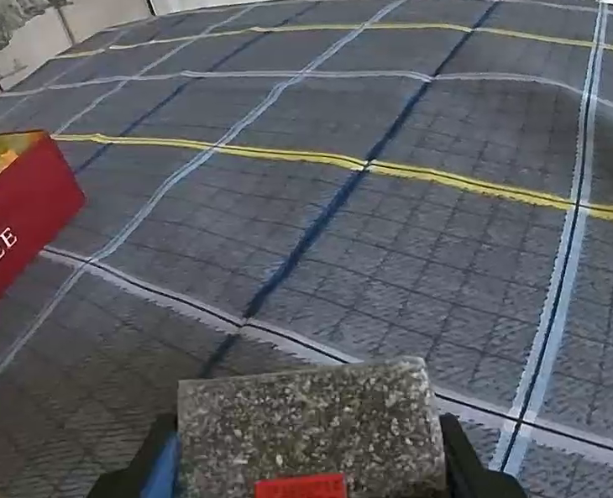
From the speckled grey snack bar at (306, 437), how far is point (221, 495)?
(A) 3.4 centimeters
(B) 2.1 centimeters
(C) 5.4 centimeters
B
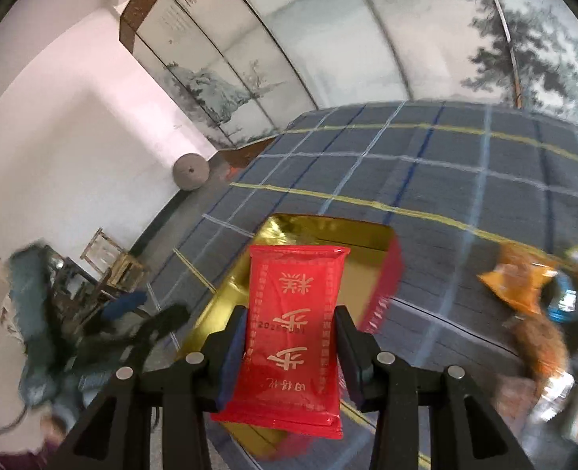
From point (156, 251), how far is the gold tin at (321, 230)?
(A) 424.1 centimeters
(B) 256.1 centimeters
B
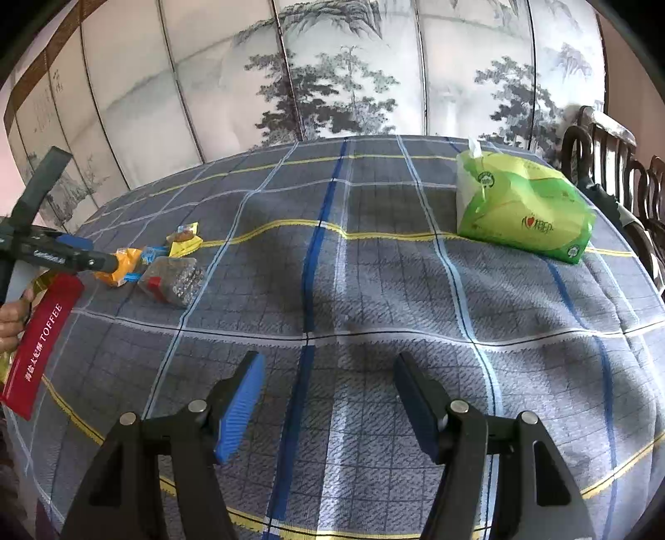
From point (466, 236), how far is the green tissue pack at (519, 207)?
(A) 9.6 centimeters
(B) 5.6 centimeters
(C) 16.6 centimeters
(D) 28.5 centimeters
B
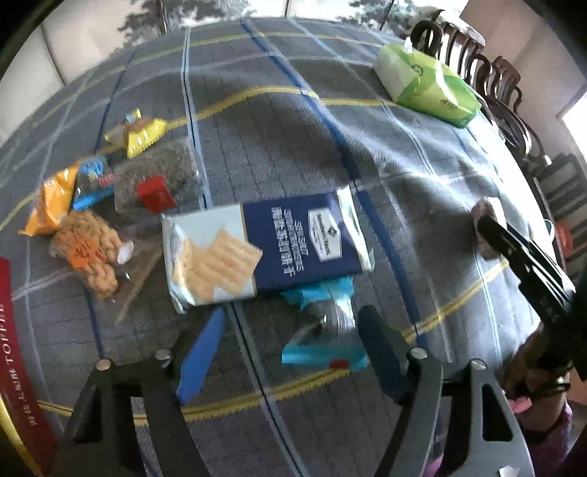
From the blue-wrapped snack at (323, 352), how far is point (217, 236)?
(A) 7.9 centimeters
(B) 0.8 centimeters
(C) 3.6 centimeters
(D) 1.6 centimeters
A
